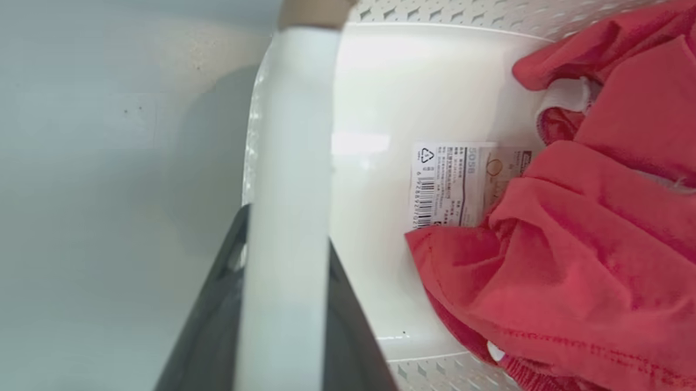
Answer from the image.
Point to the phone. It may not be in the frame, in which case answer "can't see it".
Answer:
can't see it
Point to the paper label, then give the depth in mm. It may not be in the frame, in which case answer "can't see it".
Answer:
<456, 185>, 252 mm
